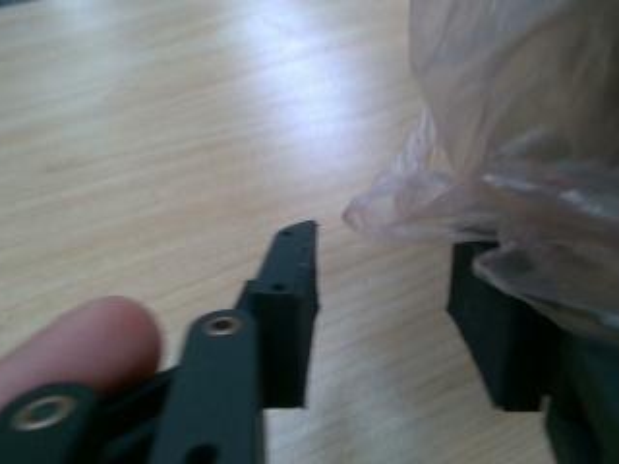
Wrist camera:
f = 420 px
Question: How far away does point 378,437 sit from the point where this was shot (millimeters)? Reply in plain English.
Answer: Close to 120 mm.

Question: Determine whether point 113,51 is positioned at a distance of less than 600 mm from the camera. Yes or no?
Answer: Yes

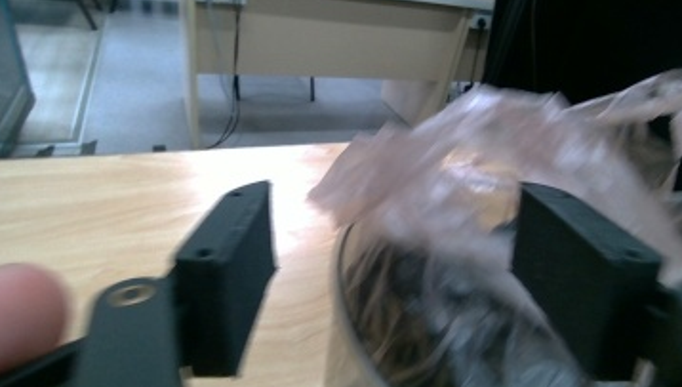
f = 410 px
Question: How far away does the desk at 336,23 sit from the point where this was shot (millimeters)? Reply in plain English.
Answer: Close to 1616 mm.

Question: Determine whether point 98,69 is positioned at a distance of less than 4000 mm from the camera. Yes or no?
Answer: Yes

